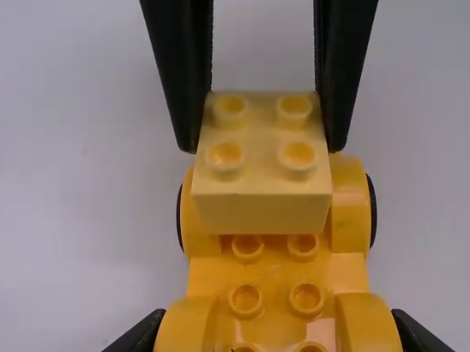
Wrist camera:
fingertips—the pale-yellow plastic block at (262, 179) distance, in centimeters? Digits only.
4.5
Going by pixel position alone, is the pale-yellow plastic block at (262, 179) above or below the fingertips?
above
